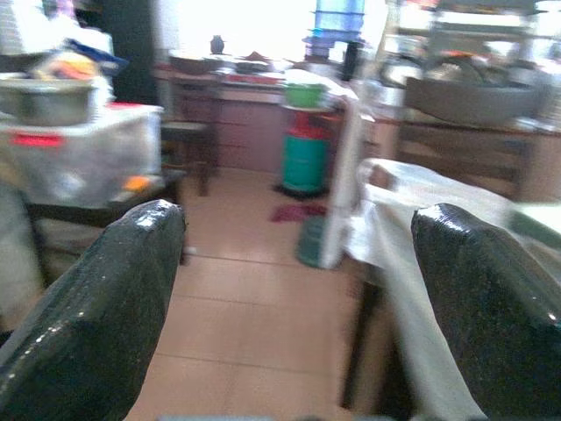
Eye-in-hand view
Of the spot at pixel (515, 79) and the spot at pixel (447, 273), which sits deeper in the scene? the spot at pixel (515, 79)
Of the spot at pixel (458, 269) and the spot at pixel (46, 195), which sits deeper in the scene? the spot at pixel (46, 195)
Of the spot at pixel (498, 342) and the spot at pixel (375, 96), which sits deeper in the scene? the spot at pixel (375, 96)
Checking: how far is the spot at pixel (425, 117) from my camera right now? 102.0 centimeters
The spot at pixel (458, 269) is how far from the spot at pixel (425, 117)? 104.8 centimeters
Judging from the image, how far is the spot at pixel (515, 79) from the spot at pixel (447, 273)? 123.0 centimeters
